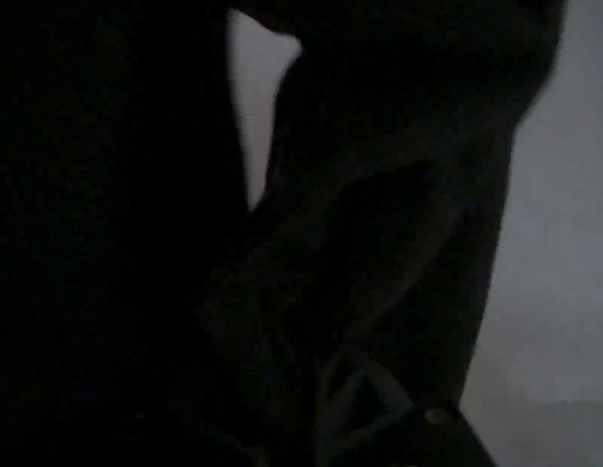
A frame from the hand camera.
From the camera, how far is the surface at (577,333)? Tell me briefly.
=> I'd estimate 501 mm.
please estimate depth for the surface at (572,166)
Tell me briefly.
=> The depth is 442 mm.
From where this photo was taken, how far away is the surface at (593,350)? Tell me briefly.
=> It's about 505 mm away.
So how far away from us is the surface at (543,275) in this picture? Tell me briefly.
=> The depth is 485 mm.
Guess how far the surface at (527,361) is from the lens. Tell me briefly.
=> Depth: 521 mm.
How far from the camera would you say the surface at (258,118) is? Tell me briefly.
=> Depth: 467 mm.
